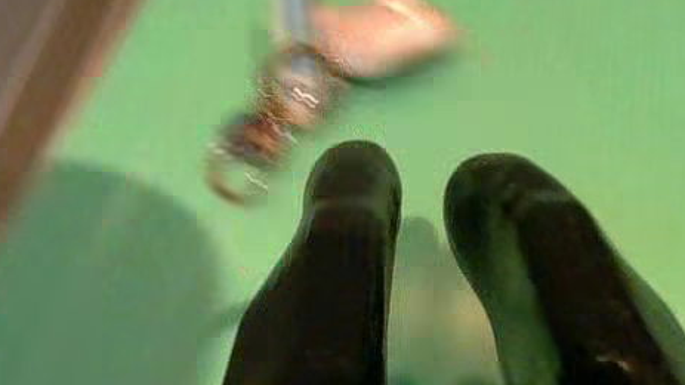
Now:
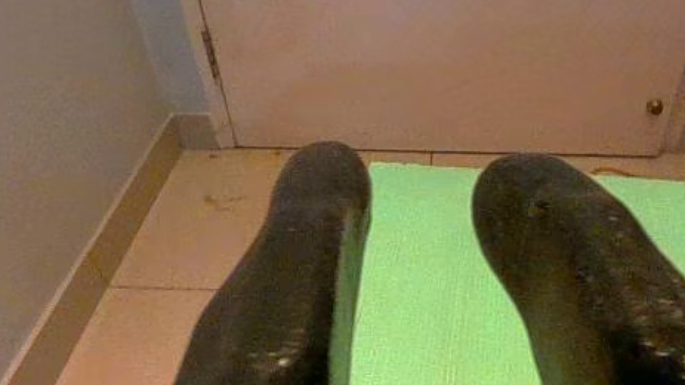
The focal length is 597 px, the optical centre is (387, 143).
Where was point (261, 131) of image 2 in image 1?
out of view
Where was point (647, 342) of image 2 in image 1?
on the gripper
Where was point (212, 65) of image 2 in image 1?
out of view
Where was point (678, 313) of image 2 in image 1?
on the gripper
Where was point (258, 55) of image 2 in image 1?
out of view
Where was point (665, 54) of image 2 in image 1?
out of view
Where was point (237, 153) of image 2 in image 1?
out of view
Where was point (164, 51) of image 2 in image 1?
out of view
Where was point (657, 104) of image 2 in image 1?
out of view
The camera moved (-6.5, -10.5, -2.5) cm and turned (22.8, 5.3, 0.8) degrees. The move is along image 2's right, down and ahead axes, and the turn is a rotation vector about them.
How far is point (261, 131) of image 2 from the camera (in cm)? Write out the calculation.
Same point in image 1: out of view, so can't triangulate
Estimated depth ≈ 119.4 cm
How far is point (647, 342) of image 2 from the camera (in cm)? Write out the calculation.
Same point in image 1: it moves with the camera, so can't triangulate
Estimated depth ≈ 5.9 cm
